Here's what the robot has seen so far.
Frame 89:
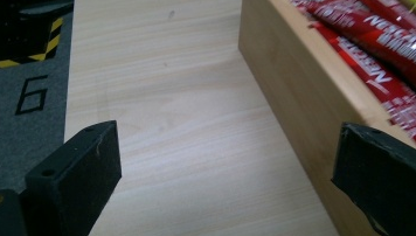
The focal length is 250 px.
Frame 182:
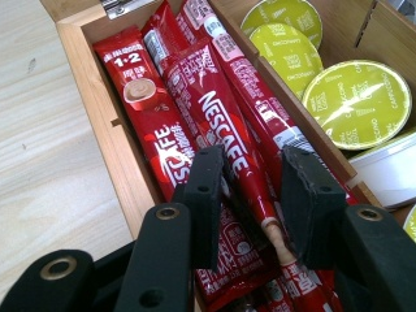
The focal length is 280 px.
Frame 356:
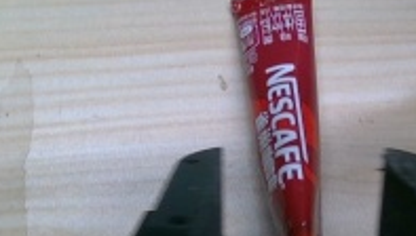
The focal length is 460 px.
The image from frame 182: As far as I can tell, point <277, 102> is 4.6 inches from the camera.
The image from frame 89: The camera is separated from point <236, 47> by 9.9 inches.
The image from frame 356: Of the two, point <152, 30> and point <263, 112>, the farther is point <152, 30>.
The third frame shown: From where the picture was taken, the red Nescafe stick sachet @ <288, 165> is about 3.8 inches away.
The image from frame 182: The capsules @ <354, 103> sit 5.6 inches from the camera.
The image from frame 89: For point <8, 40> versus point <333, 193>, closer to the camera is point <333, 193>.
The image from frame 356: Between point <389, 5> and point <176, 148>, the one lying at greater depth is point <389, 5>.
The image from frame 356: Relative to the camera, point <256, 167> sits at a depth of 5.0 inches.
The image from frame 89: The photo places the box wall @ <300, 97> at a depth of 6.2 inches.
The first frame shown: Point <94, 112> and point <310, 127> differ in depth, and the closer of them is point <310, 127>.
